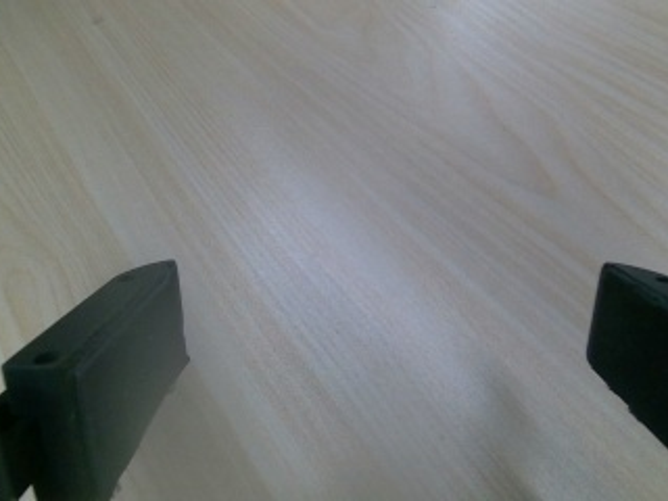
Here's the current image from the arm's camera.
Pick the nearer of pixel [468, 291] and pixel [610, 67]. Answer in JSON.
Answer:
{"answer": "pixel [468, 291]"}
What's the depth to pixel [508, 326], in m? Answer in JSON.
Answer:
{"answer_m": 0.135}
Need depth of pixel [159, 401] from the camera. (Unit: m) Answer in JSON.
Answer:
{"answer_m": 0.087}
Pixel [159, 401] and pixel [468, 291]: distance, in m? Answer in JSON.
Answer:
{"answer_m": 0.095}
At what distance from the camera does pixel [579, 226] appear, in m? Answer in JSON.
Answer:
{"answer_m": 0.150}
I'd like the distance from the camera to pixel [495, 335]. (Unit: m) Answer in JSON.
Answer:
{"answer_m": 0.135}
